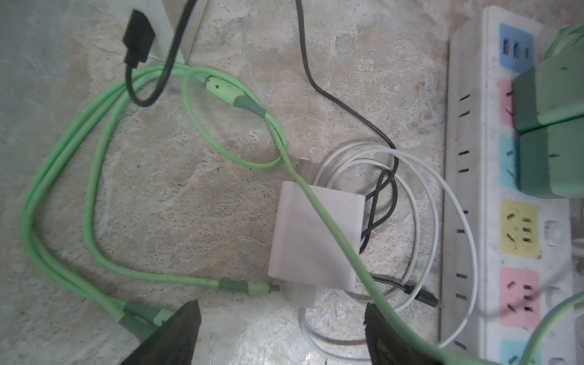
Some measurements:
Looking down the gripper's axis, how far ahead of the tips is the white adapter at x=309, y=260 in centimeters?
2.2 cm.
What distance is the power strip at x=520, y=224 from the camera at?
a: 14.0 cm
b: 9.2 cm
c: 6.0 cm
a
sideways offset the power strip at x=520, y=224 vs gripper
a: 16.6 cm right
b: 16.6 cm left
a
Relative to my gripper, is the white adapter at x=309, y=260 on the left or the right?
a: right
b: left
a
